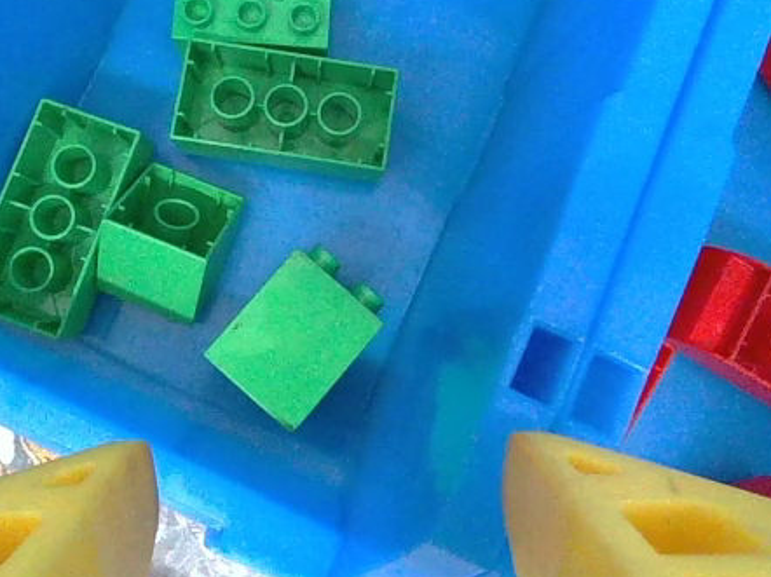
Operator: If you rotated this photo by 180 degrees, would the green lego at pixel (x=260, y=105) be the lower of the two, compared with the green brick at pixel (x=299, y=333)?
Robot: Yes.
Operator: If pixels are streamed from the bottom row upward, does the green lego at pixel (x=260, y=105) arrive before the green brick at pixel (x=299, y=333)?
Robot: No.
